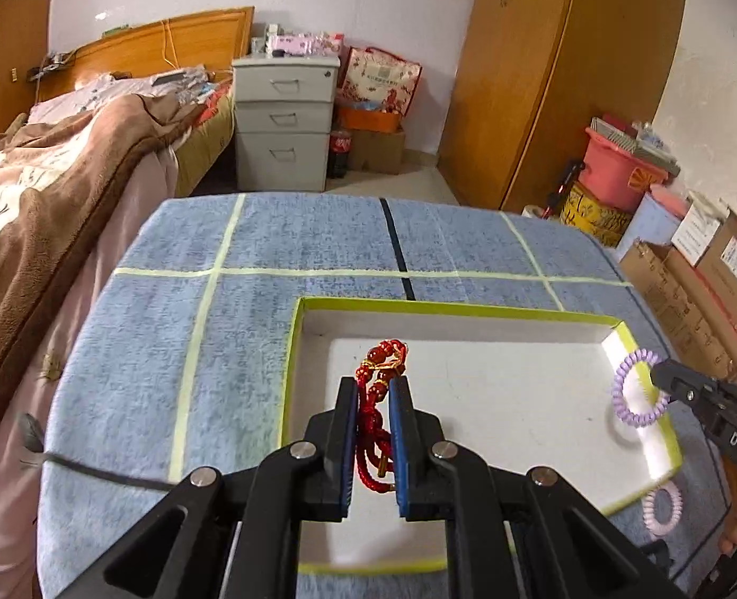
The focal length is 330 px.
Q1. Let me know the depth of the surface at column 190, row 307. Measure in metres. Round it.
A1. 0.21 metres or so.

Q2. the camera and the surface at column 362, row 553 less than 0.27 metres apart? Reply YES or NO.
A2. YES

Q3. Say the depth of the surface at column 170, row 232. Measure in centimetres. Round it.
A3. Roughly 27 centimetres from the viewpoint.

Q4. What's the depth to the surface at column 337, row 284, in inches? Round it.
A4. It's about 10 inches away.

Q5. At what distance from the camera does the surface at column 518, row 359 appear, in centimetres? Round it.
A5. It's 22 centimetres away.

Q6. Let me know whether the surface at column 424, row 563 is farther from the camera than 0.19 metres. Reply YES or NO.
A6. NO

